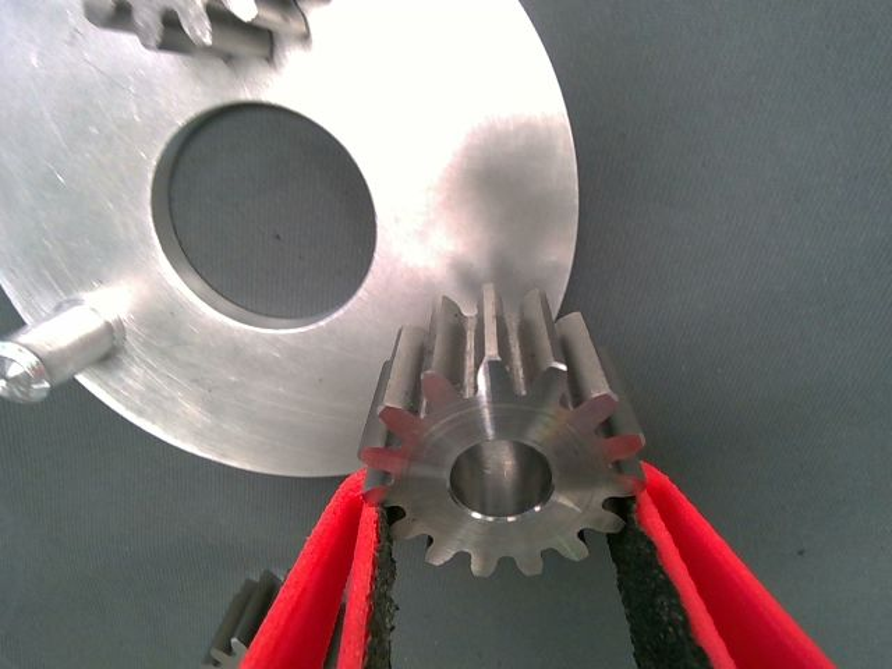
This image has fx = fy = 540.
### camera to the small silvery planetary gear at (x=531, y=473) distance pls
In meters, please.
around 0.083 meters

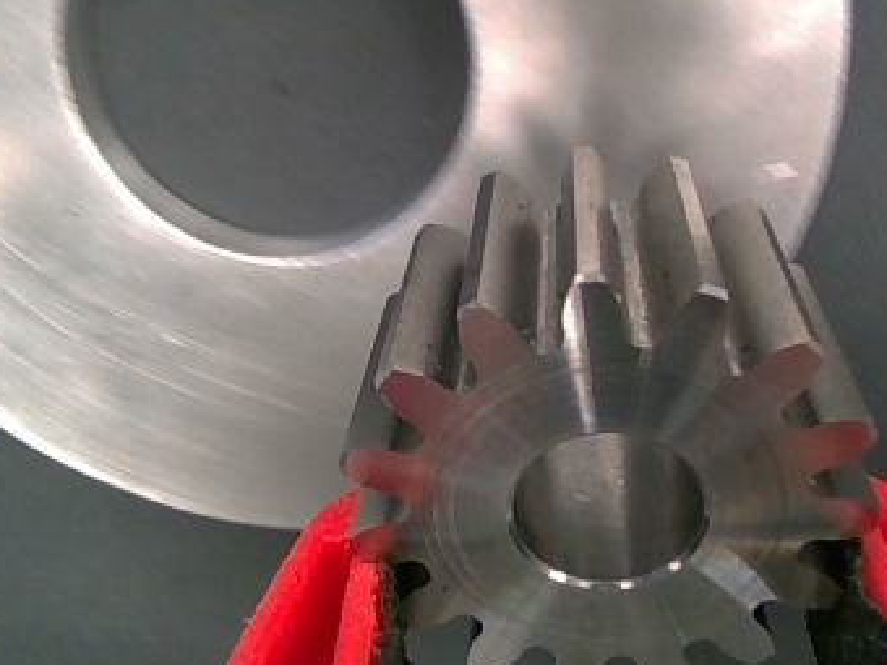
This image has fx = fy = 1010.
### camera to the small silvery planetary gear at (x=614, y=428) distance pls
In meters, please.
around 0.077 meters

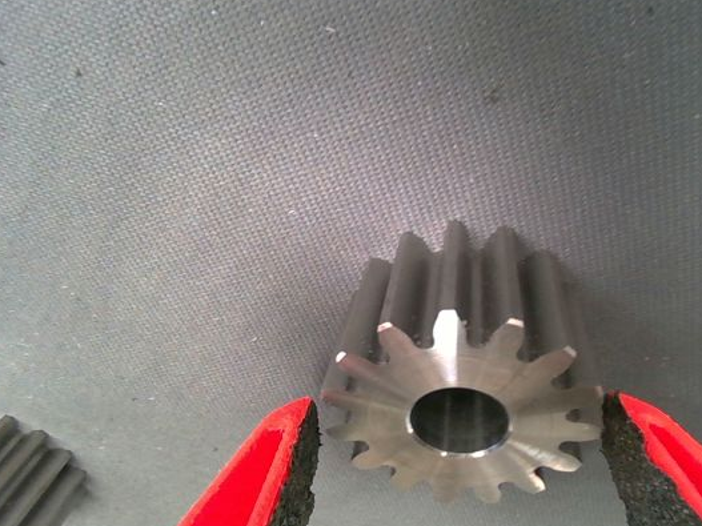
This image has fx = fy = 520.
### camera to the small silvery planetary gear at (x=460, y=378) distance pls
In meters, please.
around 0.082 meters

